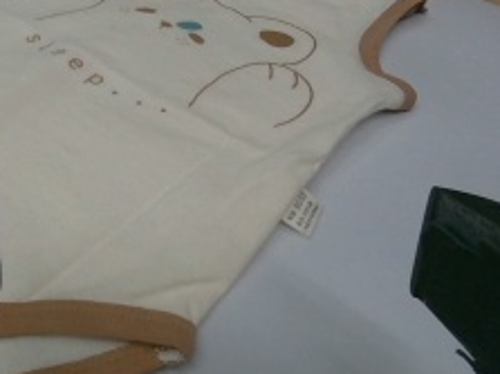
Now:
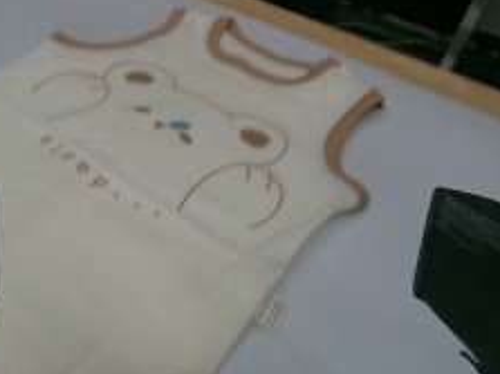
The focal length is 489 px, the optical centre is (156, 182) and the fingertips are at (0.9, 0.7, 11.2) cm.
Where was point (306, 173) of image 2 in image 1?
[339, 72]
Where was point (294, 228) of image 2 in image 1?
[328, 124]
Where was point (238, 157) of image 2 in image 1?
[259, 57]
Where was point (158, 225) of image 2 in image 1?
[164, 121]
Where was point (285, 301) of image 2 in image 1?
[321, 201]
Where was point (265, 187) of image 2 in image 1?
[291, 85]
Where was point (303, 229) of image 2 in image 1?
[340, 125]
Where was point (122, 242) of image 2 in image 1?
[121, 139]
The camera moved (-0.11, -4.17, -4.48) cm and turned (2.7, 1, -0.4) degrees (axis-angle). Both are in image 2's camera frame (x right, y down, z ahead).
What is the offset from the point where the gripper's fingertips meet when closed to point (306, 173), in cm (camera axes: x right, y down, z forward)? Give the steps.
Same point in image 1: (339, 72)
Lens distortion: small
Without the rotation = (339, 72) rotated by (-2.7, -1, 0.4) degrees = (328, 98)
Parallax in y = 98 - 173 = -75 px
Pixels from centre = 98 - 182 = -84 px
Depth = (focal length * move down - pixels from centre * move ahead) / parallax = (489 * (-4.17) - (-84) * (-4.48)) / (-75) = (-2039.13 - 376.32) / (-75) = -2415.45 / (-75) = 32.2 cm
Right of the camera = (x - centre x) * depth / focal length = (306 - 156) * 32.2 / 489 = 9.9 cm
Down from the camera = (y - centre y) * depth / focal length = (173 - 182) * 32.2 / 489 = -0.6 cm
From the fingertips = (right, down, depth) - fingertips = (9.9, -0.6, 32.2) - (0.9, 0.7, 11.2) = (9.0, -1.3, 21.0) cm
Between the fingers? no
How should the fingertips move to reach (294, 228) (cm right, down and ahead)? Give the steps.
Same point in image 1: (328, 124)
Lens distortion: small
Without the rotation = (328, 124) rotated by (-2.7, -1, 0.4) degrees = (318, 149)
Parallax in y = 149 - 228 = -79 px
Pixels from centre = 149 - 182 = -33 px
Depth = (focal length * move down - pixels from centre * move ahead) / parallax = (489 * (-4.17) - (-33) * (-4.48)) / (-79) = (-2039.13 - 147.84) / (-79) = -2186.97 / (-79) = 27.7 cm
Right of the camera = (x - centre x) * depth / focal length = (294 - 156) * 27.7 / 489 = 7.8 cm
Down from the camera = (y - centre y) * depth / focal length = (228 - 182) * 27.7 / 489 = 2.6 cm
From the fingertips = (right, down, depth) - fingertips = (7.8, 2.6, 27.7) - (0.9, 0.7, 11.2) = (6.9, 1.9, 16.5) cm
Between the fingers? no
